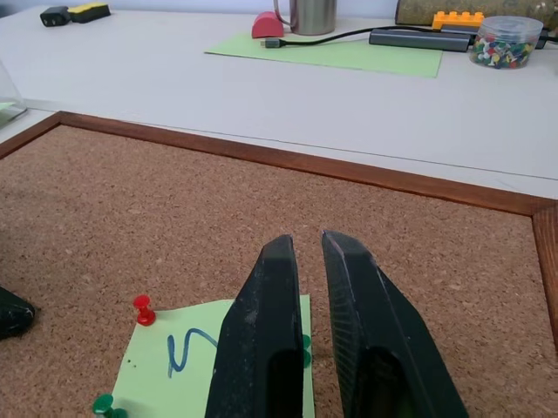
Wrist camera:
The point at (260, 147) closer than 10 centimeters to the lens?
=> Nope
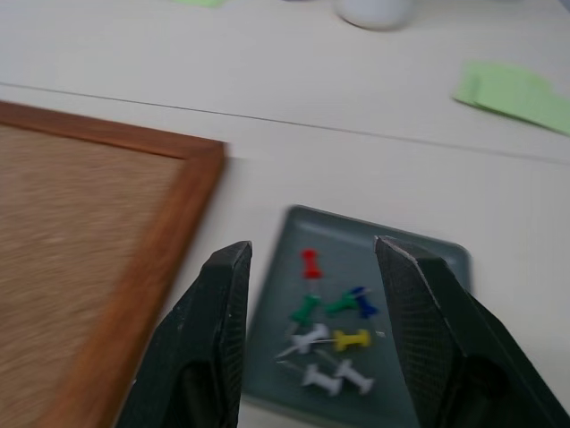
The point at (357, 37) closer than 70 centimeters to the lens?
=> Yep
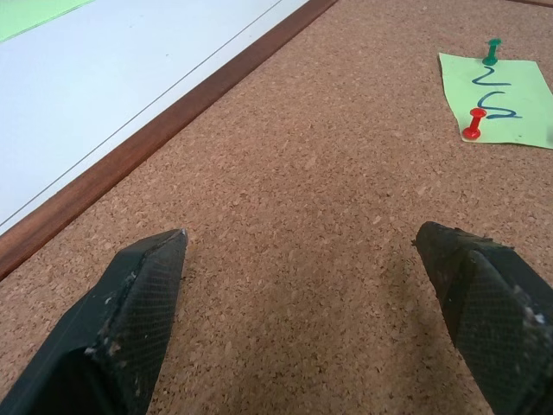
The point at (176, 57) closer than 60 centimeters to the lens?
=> Yep
